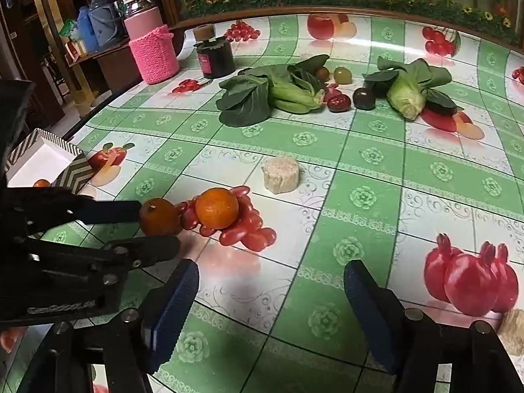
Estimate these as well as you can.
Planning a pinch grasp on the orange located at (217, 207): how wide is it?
The real width of the orange located at (217, 207) is roughly 3.3 centimetres.
